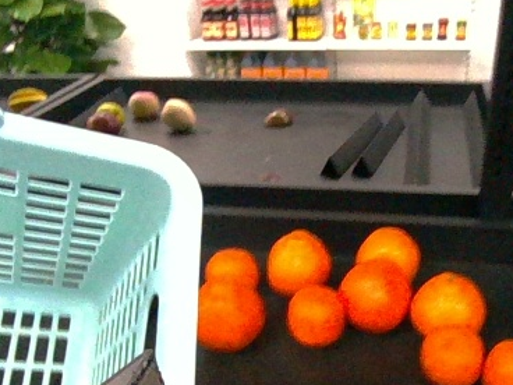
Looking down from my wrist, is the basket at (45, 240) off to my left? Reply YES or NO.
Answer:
YES
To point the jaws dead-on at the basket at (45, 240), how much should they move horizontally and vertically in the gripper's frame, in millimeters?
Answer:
205 to the left, 118 down
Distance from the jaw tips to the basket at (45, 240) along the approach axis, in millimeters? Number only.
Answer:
249
